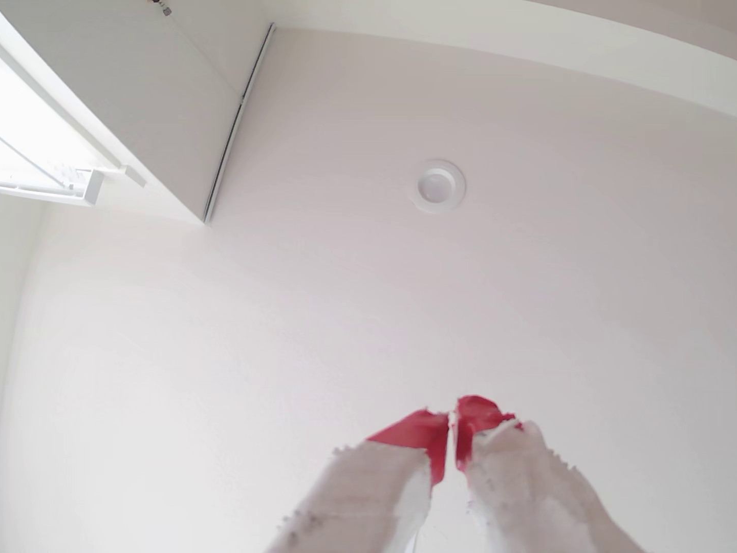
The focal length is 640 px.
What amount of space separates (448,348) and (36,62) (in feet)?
3.266

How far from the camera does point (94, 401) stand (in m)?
1.423

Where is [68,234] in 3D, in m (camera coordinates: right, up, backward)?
(-0.821, 0.118, -1.535)

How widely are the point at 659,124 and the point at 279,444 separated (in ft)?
3.837

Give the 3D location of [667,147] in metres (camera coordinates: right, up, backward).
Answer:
(0.716, 0.317, -1.348)

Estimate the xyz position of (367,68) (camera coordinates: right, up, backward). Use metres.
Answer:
(-0.007, 0.518, -1.495)

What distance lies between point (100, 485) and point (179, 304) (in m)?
0.518

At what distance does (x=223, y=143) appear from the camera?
4.588 ft

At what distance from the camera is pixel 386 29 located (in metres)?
1.472

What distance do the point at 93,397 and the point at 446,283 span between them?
912mm

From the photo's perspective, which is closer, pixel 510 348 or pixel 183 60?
pixel 183 60

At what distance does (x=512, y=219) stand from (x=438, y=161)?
21.4 centimetres

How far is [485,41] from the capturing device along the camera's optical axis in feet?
4.674

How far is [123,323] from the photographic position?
1.451 meters

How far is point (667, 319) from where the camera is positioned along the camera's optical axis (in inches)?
49.80

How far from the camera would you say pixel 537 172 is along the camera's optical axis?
1.378 meters

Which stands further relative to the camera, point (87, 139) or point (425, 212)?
point (425, 212)

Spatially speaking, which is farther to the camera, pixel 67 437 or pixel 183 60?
pixel 67 437

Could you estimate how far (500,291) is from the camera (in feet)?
4.375

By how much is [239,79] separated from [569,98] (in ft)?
2.574

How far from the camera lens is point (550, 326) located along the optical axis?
1.301 metres
